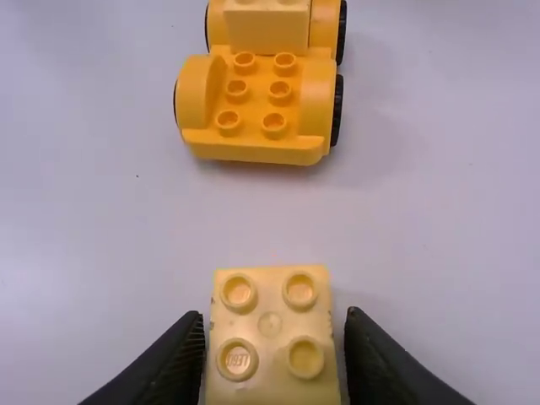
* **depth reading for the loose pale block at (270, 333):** 3.3 inches
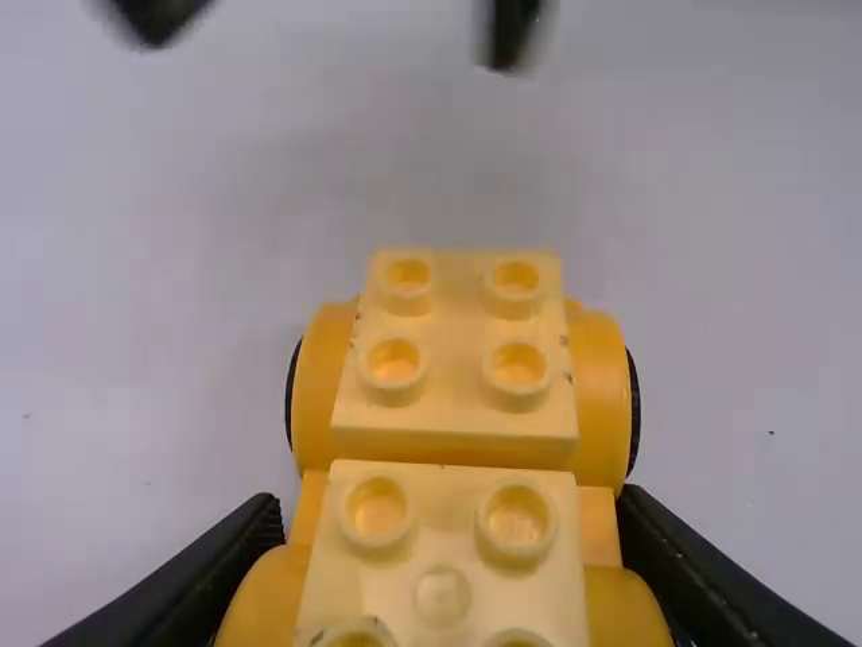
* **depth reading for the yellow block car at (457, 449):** 2.8 inches
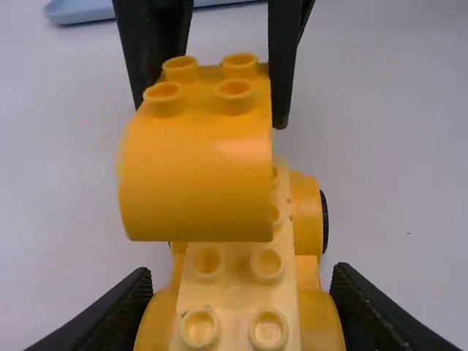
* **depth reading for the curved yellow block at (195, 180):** 2.2 inches
